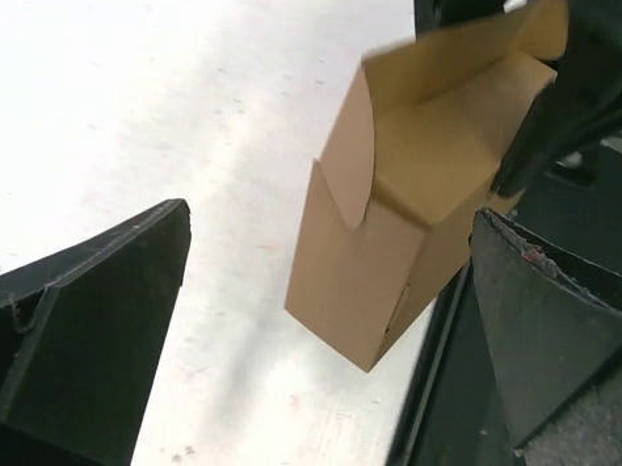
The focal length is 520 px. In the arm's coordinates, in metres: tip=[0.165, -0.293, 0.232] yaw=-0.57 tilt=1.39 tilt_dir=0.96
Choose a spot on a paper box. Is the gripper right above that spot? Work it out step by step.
Paper box: at (381, 230)
Spot straight below the gripper: (262, 336)
Error right in the image ≈ 0.027 m
Error up in the image ≈ 0.011 m
Image right, in the arm's axes = (cos(yaw), sin(yaw)) = (cos(-0.57), sin(-0.57)) = (0.842, -0.540)
Image up, in the arm's axes = (-sin(yaw), cos(yaw)) = (0.540, 0.842)
Move = error right × image right + error up × image up = 0.027 × (0.842, -0.540) + 0.011 × (0.540, 0.842) = (0.029, -0.005) m
New position = tip + move = (0.165, -0.293) + (0.029, -0.005) = (0.194, -0.298) m
Length of the move = √(0.029² + (-0.005)²) = 0.029 m
Lined up (within 0.02 m)? 0.029 ≥ 0.02, so no
